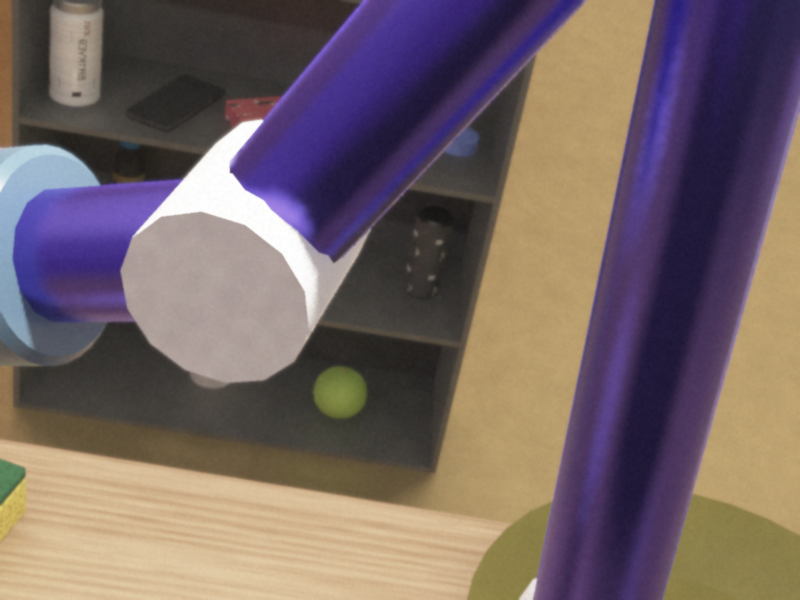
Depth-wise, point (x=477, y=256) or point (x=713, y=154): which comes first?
point (x=713, y=154)
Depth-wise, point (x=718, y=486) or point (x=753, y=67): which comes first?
point (x=753, y=67)
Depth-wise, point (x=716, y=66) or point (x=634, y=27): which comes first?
point (x=716, y=66)
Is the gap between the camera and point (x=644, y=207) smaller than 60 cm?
yes
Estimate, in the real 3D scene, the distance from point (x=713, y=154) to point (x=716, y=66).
2.3 cm
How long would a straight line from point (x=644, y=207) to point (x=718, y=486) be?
185.8 cm
